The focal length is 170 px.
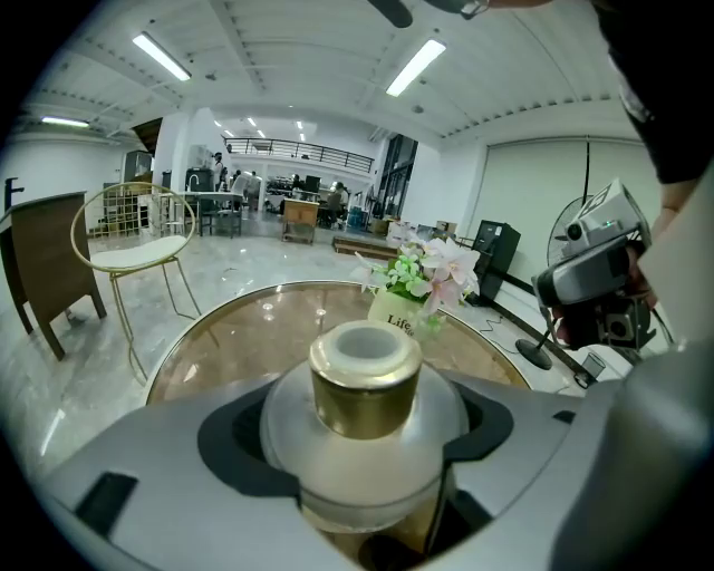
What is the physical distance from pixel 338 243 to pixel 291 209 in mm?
1069

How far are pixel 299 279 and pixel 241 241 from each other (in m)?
1.81

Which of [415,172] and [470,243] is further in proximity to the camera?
[415,172]

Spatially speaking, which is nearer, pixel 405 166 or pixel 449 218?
pixel 449 218

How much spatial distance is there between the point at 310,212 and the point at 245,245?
125.2 centimetres

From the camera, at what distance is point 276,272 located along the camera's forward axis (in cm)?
158.5

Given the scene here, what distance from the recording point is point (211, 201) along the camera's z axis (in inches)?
101.95

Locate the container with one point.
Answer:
(364, 415)

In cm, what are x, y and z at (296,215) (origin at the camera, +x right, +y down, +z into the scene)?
(-113.3, -126.9, 278.8)

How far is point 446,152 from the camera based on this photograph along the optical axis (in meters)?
2.91

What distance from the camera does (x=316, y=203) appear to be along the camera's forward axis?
2.81 metres

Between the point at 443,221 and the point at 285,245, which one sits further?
the point at 443,221

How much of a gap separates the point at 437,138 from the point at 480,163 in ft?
4.46

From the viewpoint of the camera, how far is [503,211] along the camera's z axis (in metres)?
2.06

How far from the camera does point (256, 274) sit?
1436 millimetres

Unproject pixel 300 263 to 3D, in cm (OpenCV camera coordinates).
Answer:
(-72.5, -28.2, 200.6)

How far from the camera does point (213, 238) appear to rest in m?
2.37

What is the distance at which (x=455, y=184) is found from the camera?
2.79m
